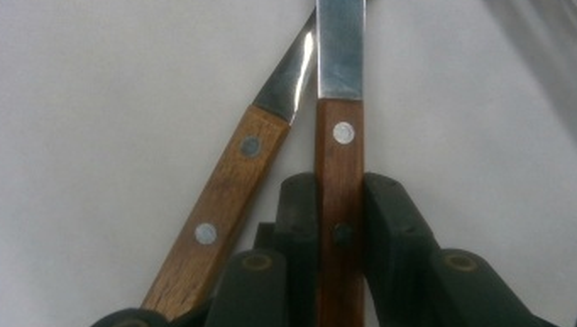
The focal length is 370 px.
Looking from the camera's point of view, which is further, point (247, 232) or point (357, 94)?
point (247, 232)

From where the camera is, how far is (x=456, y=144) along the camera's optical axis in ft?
0.364

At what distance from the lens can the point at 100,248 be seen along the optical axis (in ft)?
0.385

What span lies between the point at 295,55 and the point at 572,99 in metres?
0.086

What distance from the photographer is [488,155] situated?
0.110 metres

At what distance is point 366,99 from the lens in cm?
11.4

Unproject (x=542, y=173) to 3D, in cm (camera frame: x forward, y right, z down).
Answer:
(10.8, 7.8, 0.3)

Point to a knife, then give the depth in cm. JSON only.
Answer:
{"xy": [339, 185], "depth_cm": 8.6}

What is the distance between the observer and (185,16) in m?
0.121

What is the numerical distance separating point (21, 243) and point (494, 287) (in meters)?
0.134

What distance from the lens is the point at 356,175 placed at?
0.283ft

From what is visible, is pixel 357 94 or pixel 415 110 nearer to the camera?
pixel 357 94

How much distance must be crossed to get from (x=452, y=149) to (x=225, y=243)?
0.241 ft

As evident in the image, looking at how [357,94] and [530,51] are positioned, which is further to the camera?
[530,51]

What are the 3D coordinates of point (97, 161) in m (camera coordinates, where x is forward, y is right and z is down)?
(0.119, -0.061, 0.000)

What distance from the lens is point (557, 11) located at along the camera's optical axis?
111 millimetres

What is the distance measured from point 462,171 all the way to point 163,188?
0.093 meters

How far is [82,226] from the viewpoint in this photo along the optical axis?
4.65 inches
